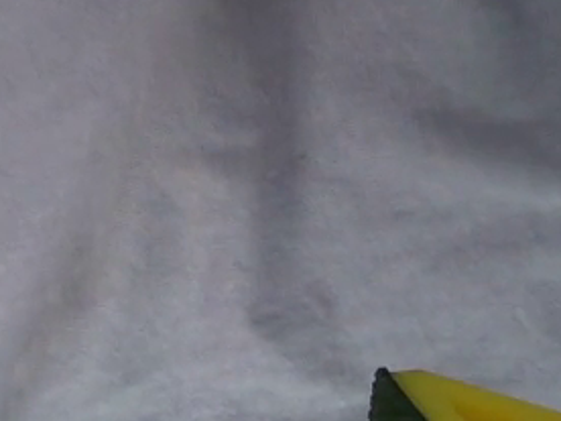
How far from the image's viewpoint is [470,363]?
0.147 metres

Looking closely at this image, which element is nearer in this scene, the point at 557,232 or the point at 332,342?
the point at 557,232

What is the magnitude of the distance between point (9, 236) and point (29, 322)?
0.021m

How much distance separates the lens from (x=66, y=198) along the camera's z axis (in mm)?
167

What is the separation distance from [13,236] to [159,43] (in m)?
0.061

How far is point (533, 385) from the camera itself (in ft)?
0.474

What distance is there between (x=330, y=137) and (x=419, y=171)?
16 millimetres

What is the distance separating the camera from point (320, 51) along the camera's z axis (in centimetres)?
13.6

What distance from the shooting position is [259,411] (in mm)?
167

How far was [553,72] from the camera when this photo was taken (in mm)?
125

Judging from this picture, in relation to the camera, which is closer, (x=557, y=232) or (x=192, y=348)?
(x=557, y=232)

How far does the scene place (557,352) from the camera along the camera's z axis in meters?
0.141

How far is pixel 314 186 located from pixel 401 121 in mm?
20

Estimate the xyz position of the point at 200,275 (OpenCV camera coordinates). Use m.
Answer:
(-0.016, 0.013, 0.161)

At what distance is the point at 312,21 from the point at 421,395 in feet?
0.231

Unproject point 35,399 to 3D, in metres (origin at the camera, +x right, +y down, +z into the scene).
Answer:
(-0.059, 0.045, 0.190)

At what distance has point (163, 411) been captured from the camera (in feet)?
0.579

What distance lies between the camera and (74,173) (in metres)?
0.164

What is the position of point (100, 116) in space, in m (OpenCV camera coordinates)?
(-0.036, -0.019, 0.156)

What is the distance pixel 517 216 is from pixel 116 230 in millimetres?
77
